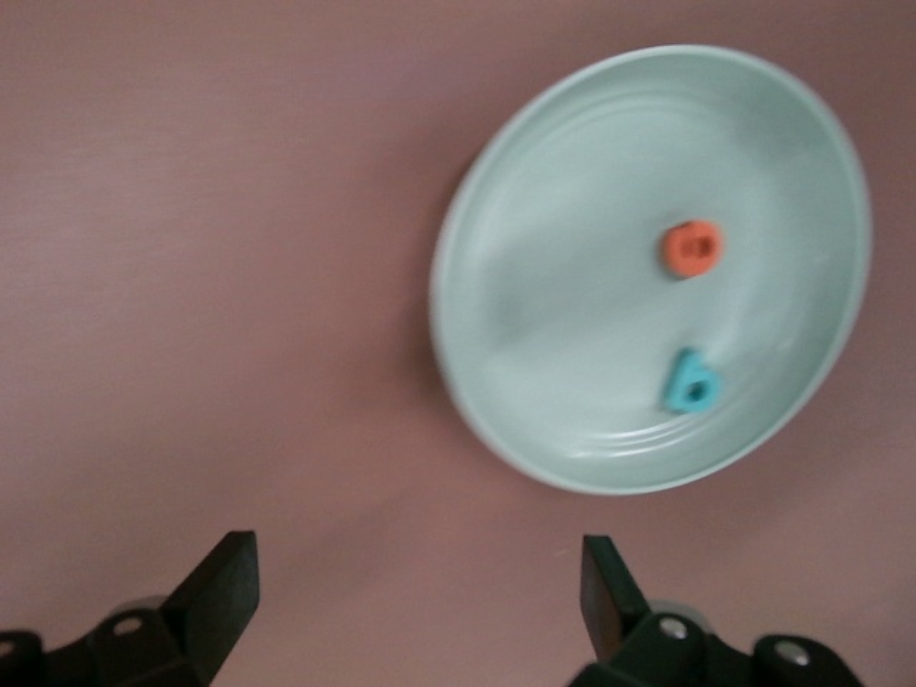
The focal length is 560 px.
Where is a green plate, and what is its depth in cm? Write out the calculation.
Location: (487, 329)
Endpoints: (480, 439), (817, 102)
Size in the image = √((817 - 480)² + (439 - 102)²) = 477 px
Physical size ≈ 19.7 cm
Depth = focal length × physical size / size in the image = 560 × 19.7 / 477 = 23.1 cm
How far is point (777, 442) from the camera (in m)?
0.31
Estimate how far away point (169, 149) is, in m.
0.22
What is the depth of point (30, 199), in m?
0.22
